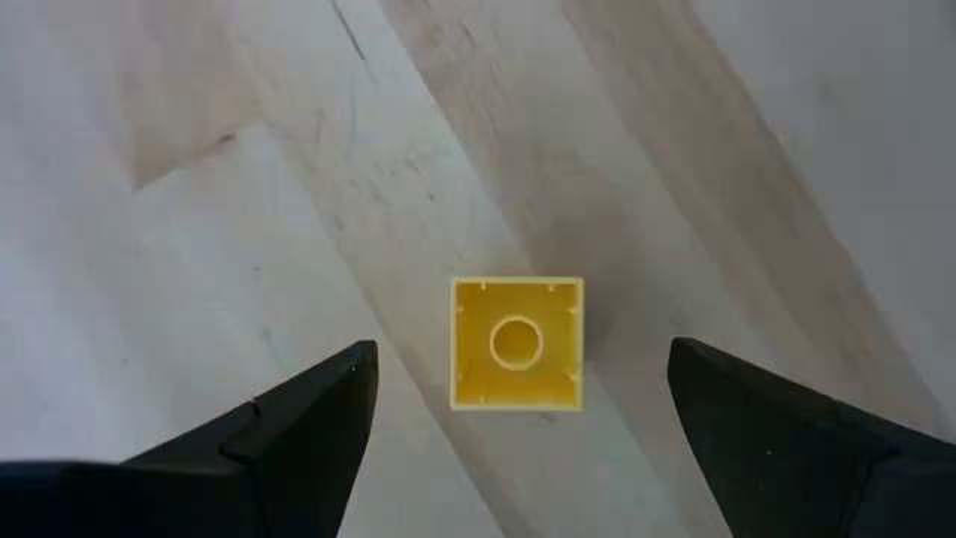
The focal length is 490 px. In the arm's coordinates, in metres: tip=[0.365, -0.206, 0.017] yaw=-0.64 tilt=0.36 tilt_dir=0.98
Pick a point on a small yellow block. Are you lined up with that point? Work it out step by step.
Small yellow block: at (517, 342)
Going straight down, the gripper lands at: (524, 351)
Offset right in the picture ≈ -0.002 m
Offset up in the picture ≈ 0.002 m
Picture right, in the arm's axes = (cos(yaw), sin(yaw)) = (cos(-0.64), sin(-0.64)) = (0.802, -0.597)
Picture up, in the arm's axes = (-sin(yaw), cos(yaw)) = (0.597, 0.802)
Move = offset right × picture right + offset up × picture up = -0.002 × (0.802, -0.597) + 0.002 × (0.597, 0.802) = (0.000, 0.003) m
Target = tip + move = (0.365, -0.206) + (0.000, 0.003) = (0.365, -0.203) m
Length of the move = √(0.000² + 0.003²) = 0.003 m
Lined up (within 0.02 m)? 0.003 < 0.02, so yes
